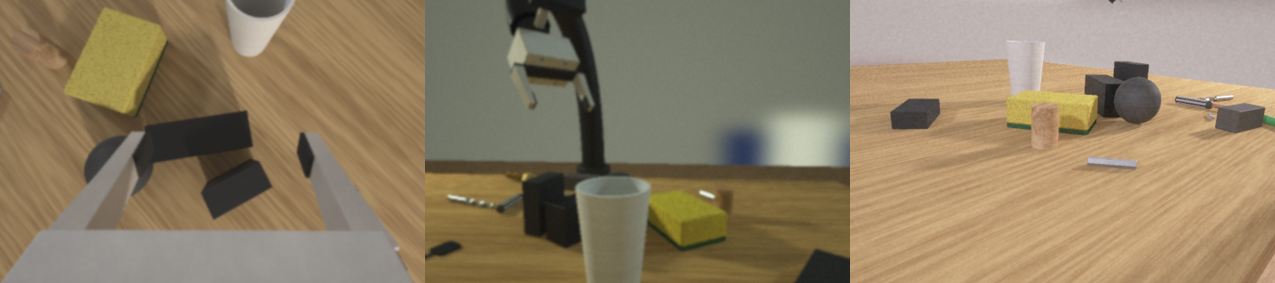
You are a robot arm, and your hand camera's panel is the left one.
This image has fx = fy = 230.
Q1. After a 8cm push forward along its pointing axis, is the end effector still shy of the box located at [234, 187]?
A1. no

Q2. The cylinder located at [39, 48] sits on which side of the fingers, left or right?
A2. left

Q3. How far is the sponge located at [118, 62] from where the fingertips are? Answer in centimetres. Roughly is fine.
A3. 20cm

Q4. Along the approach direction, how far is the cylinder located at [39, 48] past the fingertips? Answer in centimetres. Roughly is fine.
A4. 16cm

